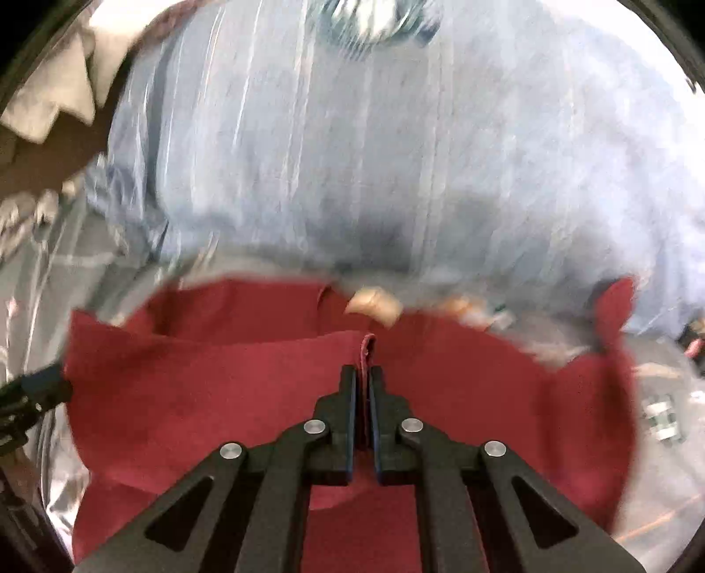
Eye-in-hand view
The estimated depth of the tan label seen at (375, 306) from the camera is 250mm.
The camera is separated from pixel (223, 124) by 258mm.
Measured from the camera, pixel (535, 308) is 271mm away.
The depth at pixel (303, 275) is 320mm.
Going straight from the tan label seen at (375, 306) to pixel (236, 417) covers 153mm.
Seen from the camera, pixel (174, 403) lies at a depth of 155mm.
